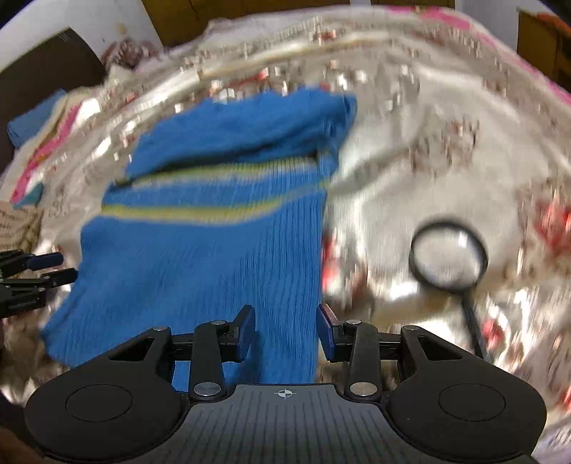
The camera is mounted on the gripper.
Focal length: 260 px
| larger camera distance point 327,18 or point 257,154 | point 327,18 |
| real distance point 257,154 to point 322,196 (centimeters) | 12.7 |
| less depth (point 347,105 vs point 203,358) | point 203,358 |
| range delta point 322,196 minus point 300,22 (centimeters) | -44.3 |
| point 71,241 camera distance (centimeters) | 31.6 |
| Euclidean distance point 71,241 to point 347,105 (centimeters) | 44.5 |
